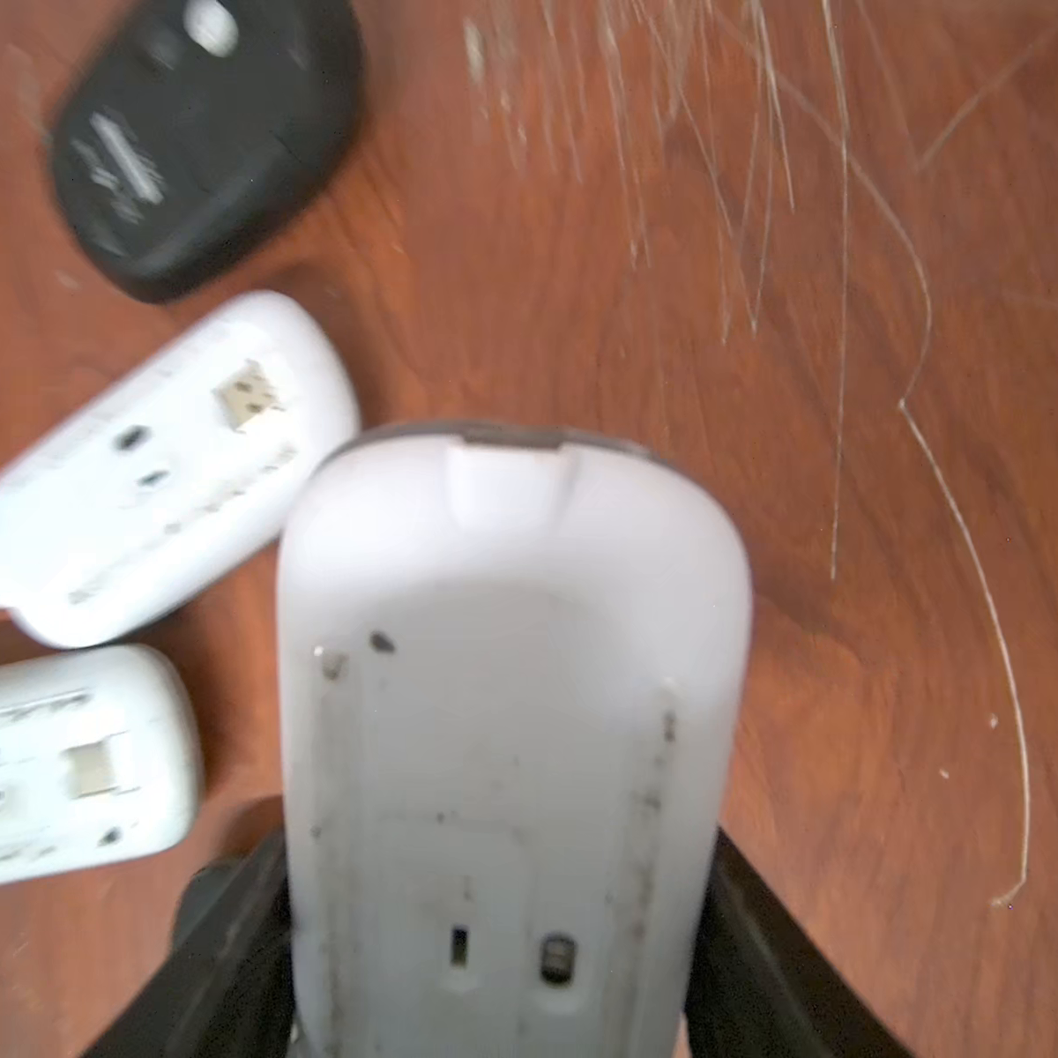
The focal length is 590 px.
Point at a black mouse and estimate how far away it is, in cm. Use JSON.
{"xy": [211, 115], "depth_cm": 15.1}
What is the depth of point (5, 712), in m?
0.165
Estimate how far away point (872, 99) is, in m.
0.153
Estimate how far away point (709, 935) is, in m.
0.077
